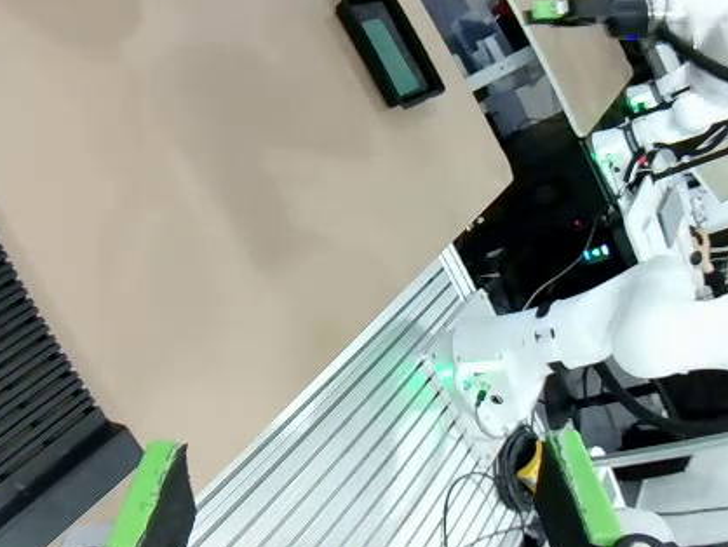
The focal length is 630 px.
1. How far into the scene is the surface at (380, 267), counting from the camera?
75.3 centimetres
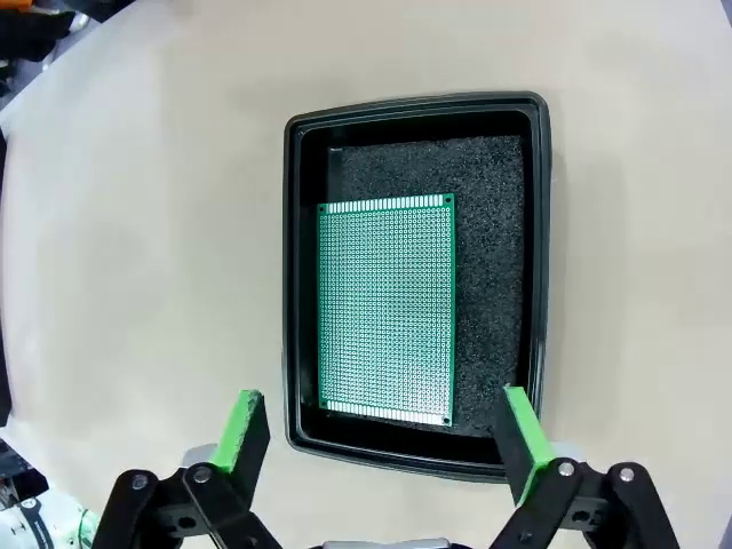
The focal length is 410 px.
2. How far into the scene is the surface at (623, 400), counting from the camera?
18.5 centimetres
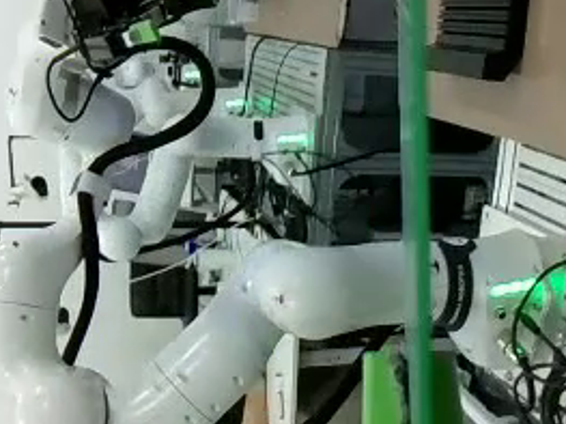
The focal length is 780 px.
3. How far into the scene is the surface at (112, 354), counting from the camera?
530.6 centimetres
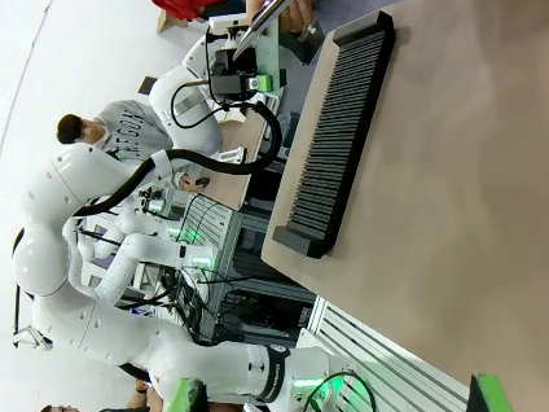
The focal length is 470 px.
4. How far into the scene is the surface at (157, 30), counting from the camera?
498.3 centimetres
